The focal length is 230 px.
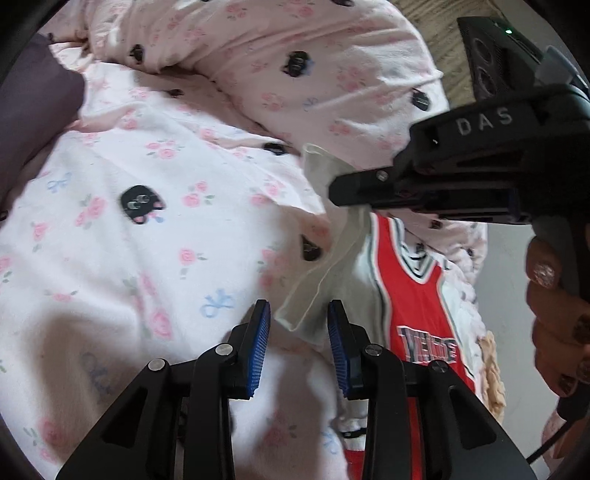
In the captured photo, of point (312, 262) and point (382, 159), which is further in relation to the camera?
point (382, 159)

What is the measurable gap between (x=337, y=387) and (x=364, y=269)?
109mm

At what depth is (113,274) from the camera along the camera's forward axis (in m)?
0.073

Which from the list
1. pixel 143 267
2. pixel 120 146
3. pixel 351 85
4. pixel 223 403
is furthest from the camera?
pixel 351 85

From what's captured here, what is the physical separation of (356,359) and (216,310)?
0.071 metres

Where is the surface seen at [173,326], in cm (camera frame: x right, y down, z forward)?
(-5.3, 3.3, 8.4)

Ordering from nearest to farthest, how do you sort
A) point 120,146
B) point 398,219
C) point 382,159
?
point 120,146, point 382,159, point 398,219

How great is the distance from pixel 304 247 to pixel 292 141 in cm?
14.3

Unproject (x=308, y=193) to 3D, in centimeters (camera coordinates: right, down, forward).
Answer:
(1.4, -5.8, 23.2)

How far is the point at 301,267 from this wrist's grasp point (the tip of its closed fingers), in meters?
0.033

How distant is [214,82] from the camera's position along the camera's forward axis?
24.8cm

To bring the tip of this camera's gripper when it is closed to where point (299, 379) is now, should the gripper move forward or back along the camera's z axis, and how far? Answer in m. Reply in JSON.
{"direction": "back", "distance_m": 0.020}

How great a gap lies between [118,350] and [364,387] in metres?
0.091

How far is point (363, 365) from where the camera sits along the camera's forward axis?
72 mm

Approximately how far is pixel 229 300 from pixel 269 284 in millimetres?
27

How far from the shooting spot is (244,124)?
0.799 feet

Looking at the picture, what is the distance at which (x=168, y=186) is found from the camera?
132 millimetres

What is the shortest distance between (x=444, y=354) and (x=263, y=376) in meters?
0.272

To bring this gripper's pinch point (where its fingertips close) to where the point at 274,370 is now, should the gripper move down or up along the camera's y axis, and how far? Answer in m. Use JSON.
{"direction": "down", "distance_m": 0.028}

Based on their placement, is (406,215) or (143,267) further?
(406,215)

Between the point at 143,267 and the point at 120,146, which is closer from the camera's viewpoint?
the point at 143,267

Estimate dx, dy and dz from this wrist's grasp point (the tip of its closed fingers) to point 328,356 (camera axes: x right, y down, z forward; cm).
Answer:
(2.1, 3.2, -0.1)

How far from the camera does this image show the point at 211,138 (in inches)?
7.29

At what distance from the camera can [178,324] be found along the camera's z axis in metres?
0.088

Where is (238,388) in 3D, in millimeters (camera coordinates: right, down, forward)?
(-19, 45, 62)

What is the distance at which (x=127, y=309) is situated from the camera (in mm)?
72

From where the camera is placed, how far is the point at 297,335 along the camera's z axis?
12.2cm
